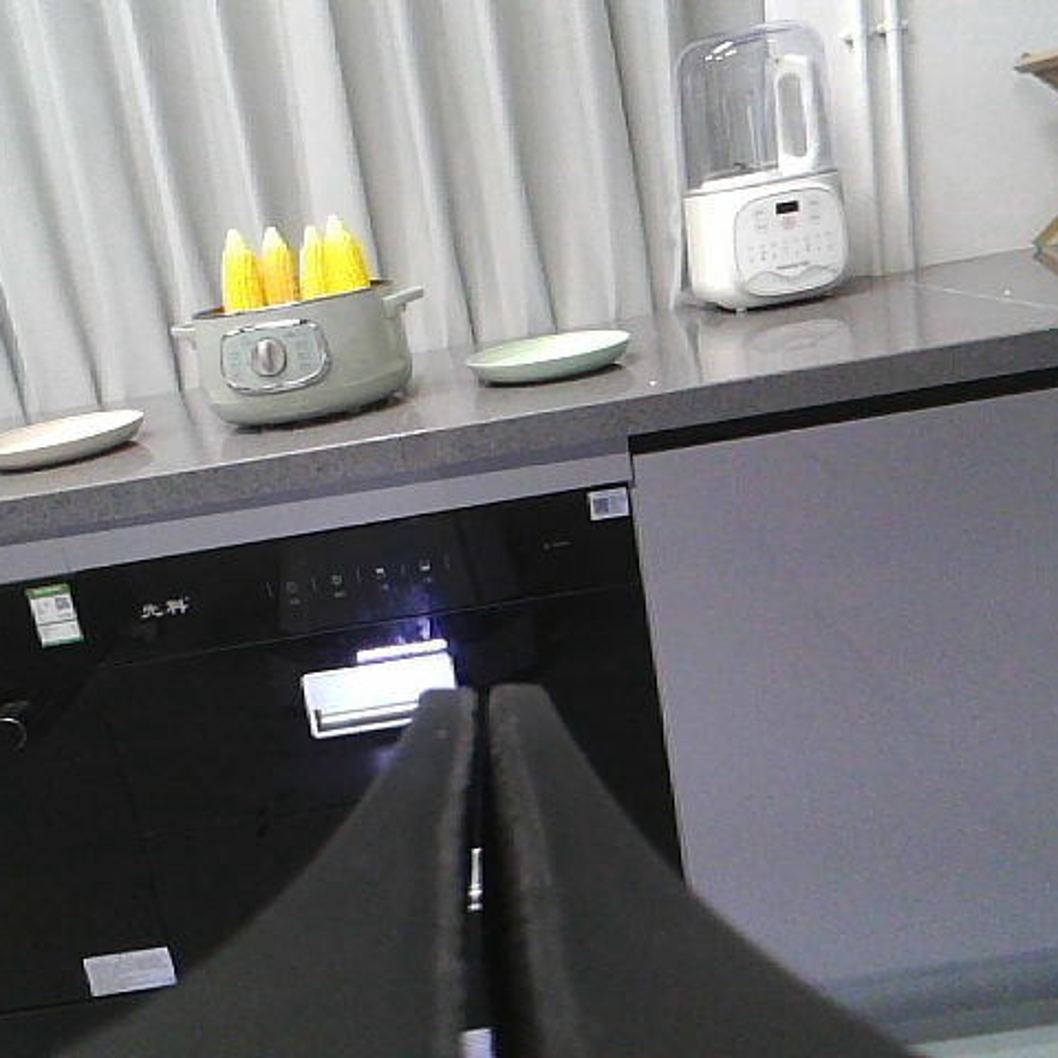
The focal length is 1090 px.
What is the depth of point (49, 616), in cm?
115.8
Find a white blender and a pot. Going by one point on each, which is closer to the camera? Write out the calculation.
White blender: pixel (765, 225), depth ≈ 145.4 cm
Pot: pixel (292, 362), depth ≈ 118.3 cm
Comparison: 118.3 < 145.4
Closer: pot
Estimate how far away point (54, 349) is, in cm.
172.3
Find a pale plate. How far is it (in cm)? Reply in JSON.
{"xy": [51, 441], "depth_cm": 122.8}
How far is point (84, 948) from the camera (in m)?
1.264
